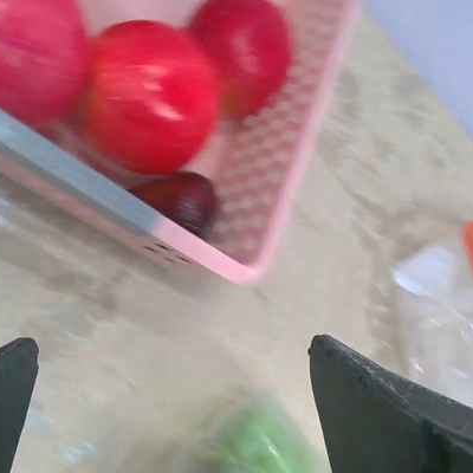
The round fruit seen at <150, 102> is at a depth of 8.7 in.
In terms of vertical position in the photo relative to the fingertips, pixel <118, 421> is further down.
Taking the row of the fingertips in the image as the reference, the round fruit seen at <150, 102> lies above it.
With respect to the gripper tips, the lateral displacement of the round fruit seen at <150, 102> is 0.5 in to the left.
